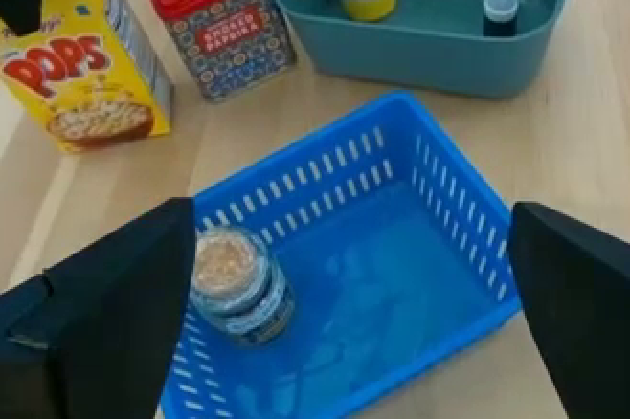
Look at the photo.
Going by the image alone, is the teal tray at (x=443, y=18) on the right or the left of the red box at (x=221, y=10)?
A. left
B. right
B. right
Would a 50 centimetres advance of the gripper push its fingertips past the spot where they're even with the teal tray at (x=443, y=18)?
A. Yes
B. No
A. Yes
